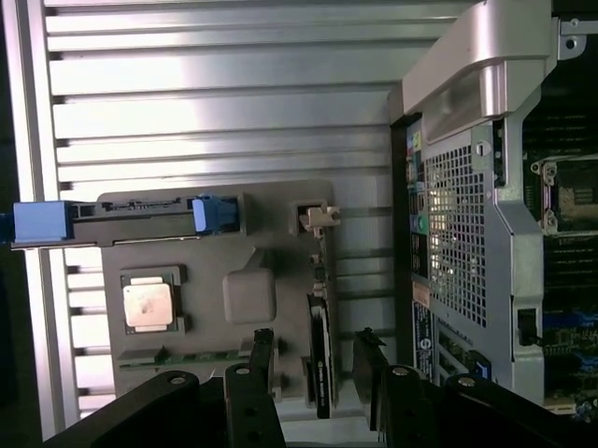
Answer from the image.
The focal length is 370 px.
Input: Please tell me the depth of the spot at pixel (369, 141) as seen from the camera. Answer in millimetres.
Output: Around 350 millimetres.
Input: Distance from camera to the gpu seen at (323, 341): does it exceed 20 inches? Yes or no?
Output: No.
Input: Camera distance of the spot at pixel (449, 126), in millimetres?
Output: Around 255 millimetres.
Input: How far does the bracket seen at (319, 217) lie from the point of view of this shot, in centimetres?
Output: Around 22.5 centimetres.
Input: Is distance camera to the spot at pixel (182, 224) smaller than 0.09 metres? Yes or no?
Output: No.
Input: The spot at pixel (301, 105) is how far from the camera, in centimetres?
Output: Around 34.5 centimetres.
